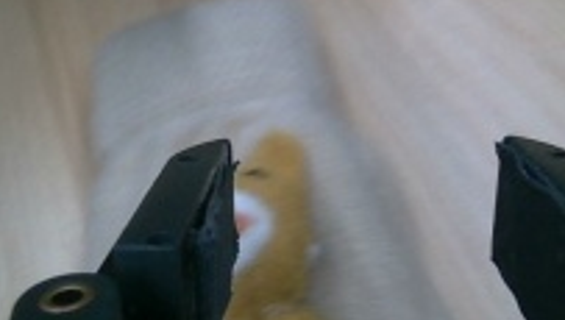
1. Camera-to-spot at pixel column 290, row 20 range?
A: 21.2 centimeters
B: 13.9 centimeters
A
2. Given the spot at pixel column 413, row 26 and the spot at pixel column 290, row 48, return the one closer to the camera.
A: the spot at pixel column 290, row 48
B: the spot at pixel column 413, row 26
A
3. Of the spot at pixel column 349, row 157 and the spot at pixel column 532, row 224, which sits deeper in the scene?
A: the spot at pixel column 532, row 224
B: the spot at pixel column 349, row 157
B
